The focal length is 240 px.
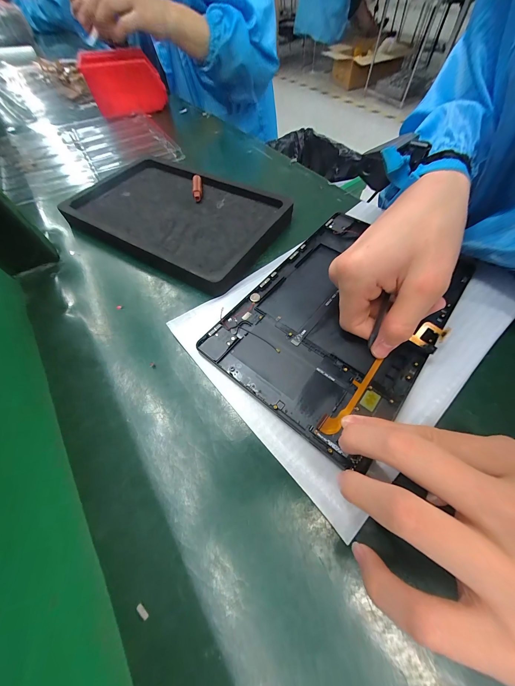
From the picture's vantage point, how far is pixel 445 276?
157mm

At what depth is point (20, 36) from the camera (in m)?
0.811

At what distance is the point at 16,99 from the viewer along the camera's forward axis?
1.790 feet

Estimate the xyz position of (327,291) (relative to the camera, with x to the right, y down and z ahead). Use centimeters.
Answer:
(6.8, -5.1, 23.3)

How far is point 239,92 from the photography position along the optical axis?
561 millimetres

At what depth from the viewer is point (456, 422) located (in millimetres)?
176

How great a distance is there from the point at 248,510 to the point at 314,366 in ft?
0.364

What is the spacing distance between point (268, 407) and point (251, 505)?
2.50 inches

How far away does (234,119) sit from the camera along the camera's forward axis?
622 mm

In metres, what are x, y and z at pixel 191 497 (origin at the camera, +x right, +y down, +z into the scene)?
(-0.042, 0.099, 0.152)

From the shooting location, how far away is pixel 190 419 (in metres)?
0.180

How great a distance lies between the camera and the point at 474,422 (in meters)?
0.175

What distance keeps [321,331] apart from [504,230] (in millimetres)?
173

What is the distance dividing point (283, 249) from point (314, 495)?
9.33 inches

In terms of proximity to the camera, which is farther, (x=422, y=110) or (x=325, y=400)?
(x=422, y=110)

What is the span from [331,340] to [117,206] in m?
0.315

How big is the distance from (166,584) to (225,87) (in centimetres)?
83.8

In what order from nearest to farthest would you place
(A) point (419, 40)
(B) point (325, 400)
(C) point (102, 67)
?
(B) point (325, 400)
(C) point (102, 67)
(A) point (419, 40)

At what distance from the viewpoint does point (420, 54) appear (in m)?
1.696

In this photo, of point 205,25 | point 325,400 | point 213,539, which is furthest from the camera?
point 205,25

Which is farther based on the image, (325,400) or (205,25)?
(205,25)

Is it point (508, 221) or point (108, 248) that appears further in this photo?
point (108, 248)

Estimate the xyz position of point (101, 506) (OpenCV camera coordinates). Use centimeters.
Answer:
(-10.0, 10.4, 15.1)
